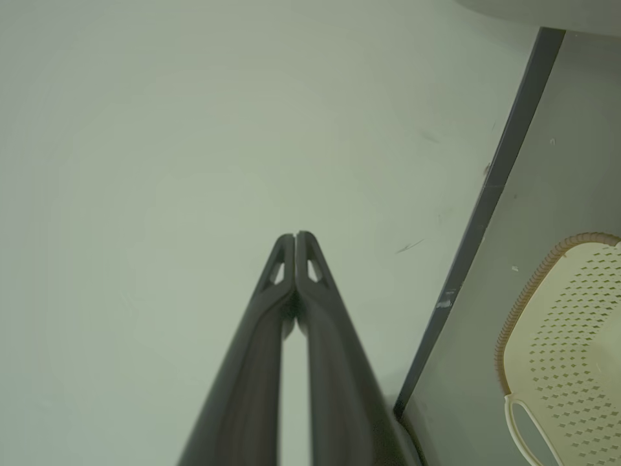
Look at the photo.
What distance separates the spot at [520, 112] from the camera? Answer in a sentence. That's 55.9 cm.
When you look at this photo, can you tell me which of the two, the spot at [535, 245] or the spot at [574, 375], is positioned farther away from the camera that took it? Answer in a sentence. The spot at [535, 245] is further away.
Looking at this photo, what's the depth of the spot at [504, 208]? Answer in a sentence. Its depth is about 60.9 cm.
